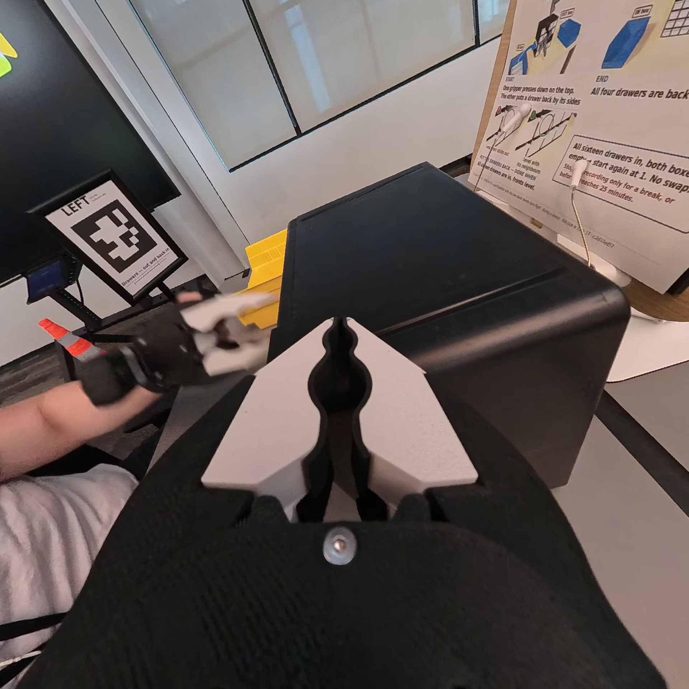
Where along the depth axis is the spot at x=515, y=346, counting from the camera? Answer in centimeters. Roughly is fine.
12 centimeters
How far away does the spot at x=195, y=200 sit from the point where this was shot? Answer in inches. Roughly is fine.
98 inches
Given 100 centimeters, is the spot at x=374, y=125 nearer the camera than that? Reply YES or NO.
NO
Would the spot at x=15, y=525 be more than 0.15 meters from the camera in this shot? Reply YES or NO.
YES
